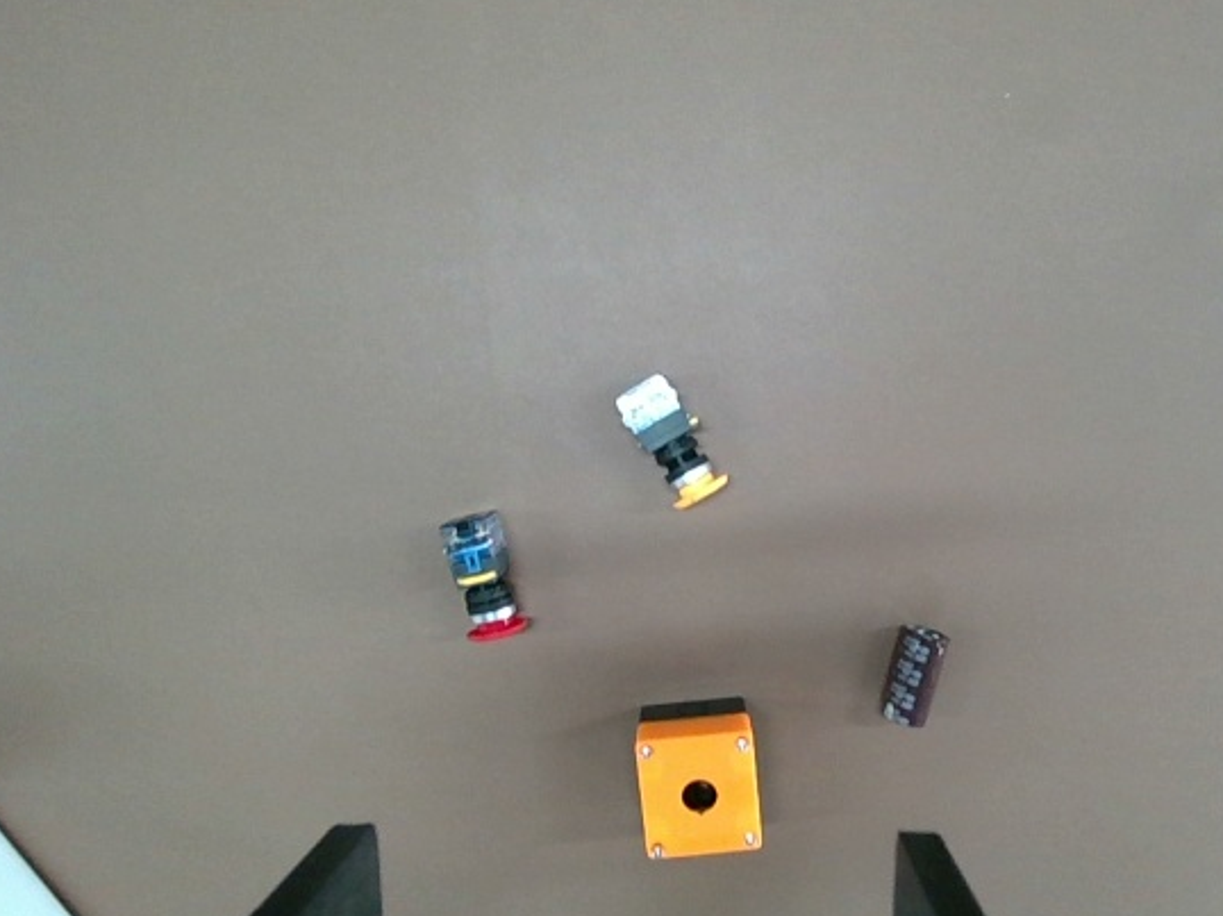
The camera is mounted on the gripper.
(1) Judging by the image, how wide do you think the orange box is? In cm, please. Digits only.
Solution: 7
(2) i need the depth for the orange box
In cm, please. Digits only.
Solution: 54
